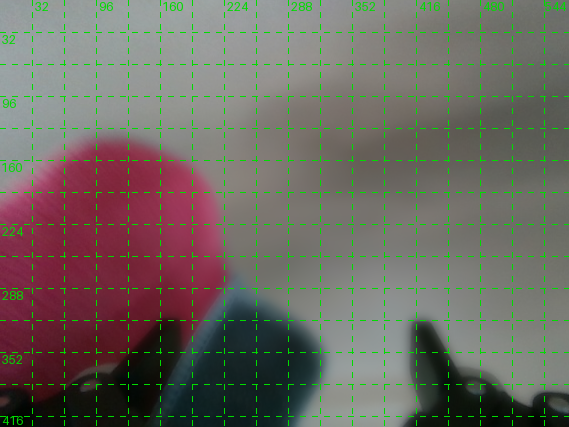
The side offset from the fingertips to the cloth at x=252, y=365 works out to 18 millimeters left.
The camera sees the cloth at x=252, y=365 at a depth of 151 millimeters.
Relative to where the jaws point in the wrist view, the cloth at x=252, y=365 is 9 millimeters down.
